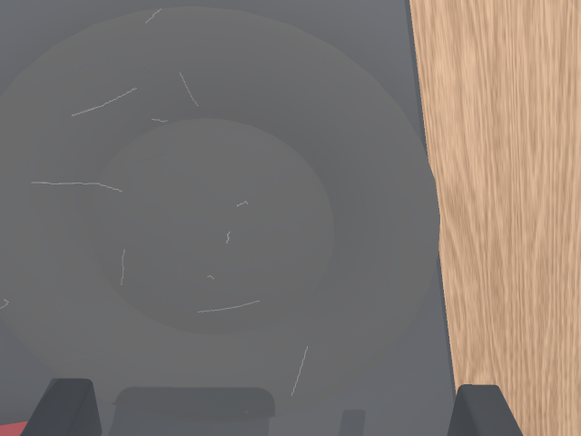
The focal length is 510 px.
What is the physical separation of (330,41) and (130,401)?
0.491ft

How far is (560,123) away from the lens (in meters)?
1.133

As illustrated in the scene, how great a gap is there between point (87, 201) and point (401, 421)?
0.164 m

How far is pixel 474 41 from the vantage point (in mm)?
1046

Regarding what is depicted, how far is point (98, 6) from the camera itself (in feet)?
0.491

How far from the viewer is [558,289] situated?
4.363ft

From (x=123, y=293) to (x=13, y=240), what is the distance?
1.65 inches

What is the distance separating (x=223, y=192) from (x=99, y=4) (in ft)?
0.221

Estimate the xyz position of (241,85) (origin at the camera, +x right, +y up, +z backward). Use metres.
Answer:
(-0.014, 0.039, -0.151)

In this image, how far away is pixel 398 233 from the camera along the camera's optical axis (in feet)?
0.566

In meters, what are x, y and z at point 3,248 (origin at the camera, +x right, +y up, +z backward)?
(-0.094, -0.010, -0.167)

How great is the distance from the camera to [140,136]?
16.3cm

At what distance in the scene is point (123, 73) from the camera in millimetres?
146

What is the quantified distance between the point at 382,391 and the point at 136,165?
0.140m

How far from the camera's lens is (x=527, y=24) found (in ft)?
3.403

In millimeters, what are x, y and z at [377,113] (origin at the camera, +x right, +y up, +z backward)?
(26, 31, -152)

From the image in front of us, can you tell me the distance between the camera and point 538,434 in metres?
1.566
